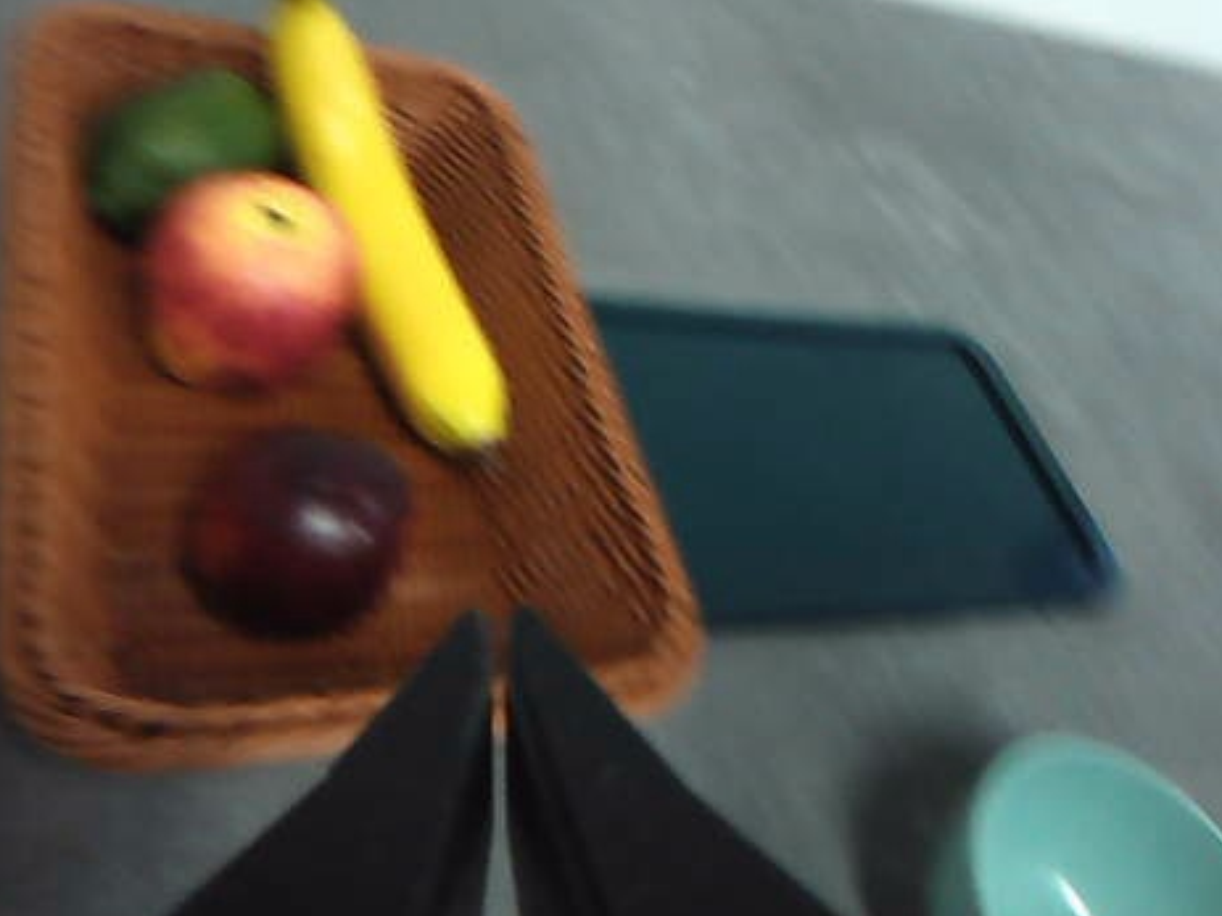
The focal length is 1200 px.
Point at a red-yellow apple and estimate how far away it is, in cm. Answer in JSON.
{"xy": [249, 249], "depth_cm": 37.1}
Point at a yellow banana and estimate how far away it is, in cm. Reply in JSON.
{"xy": [431, 344], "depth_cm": 41.2}
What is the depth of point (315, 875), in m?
0.08
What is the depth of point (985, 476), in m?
0.56
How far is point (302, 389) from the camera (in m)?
0.43
